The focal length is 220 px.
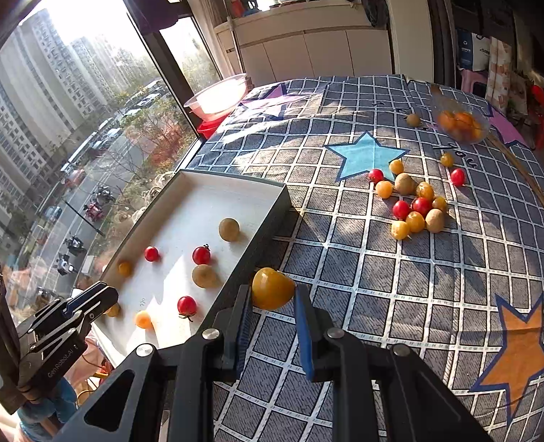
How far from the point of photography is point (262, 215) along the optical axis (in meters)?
0.278

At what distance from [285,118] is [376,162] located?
23.0cm

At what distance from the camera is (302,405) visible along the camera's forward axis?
139 millimetres

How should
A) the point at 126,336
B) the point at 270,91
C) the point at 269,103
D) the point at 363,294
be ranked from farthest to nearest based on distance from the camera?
the point at 270,91 → the point at 269,103 → the point at 126,336 → the point at 363,294

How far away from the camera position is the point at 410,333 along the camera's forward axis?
5.84 inches

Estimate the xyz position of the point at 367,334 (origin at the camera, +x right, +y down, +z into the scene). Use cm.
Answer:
(8.4, 9.8, 16.3)

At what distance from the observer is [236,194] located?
314mm

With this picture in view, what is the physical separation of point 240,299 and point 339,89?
0.546 metres

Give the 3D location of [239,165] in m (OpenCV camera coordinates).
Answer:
(-0.056, -0.096, 0.370)

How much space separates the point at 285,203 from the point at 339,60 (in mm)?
1502

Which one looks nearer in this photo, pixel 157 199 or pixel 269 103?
pixel 157 199

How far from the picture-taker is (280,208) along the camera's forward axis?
253mm

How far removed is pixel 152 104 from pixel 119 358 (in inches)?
53.92

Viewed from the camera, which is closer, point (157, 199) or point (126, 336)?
point (126, 336)

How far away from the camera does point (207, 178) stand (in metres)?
0.331

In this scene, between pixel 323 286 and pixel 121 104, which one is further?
pixel 121 104

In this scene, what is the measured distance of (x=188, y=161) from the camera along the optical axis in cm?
123.4

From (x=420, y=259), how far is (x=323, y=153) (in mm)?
210

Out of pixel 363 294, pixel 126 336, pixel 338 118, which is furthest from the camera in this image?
pixel 338 118

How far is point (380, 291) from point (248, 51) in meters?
1.695

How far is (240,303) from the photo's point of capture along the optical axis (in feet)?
0.326

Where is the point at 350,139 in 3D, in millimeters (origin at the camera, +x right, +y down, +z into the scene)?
(128, -135, 329)

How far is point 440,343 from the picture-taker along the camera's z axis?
0.131 meters
